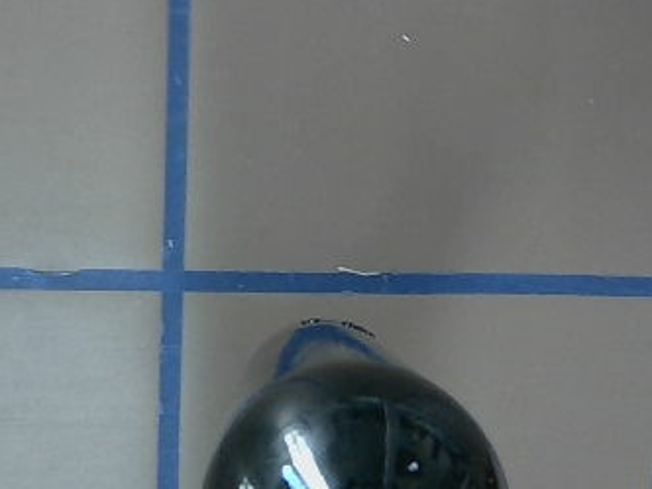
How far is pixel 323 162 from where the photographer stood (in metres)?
0.418

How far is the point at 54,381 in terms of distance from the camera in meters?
0.420

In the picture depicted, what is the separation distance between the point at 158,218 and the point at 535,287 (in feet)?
0.591

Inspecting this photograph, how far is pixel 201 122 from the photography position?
0.410 meters

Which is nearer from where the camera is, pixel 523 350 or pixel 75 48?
pixel 75 48

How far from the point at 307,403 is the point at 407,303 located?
0.222m

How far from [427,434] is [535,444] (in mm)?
258

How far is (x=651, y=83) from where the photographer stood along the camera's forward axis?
426 millimetres

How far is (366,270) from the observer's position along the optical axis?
0.426 m

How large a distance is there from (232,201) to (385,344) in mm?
99

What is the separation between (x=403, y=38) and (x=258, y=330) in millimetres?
151

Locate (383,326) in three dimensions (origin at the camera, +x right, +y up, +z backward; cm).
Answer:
(2.7, -3.9, -43.1)

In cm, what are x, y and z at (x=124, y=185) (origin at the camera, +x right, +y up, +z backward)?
(-9.1, 2.7, -41.1)

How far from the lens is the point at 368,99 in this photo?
41.6cm

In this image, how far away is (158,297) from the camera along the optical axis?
0.419 metres

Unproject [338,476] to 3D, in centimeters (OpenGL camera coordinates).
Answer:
(0.3, -4.9, -19.3)

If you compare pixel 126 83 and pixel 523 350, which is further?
pixel 523 350

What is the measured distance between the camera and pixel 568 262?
434mm

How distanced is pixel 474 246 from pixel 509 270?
0.068 feet

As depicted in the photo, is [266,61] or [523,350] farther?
[523,350]

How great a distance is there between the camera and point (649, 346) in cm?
44.3
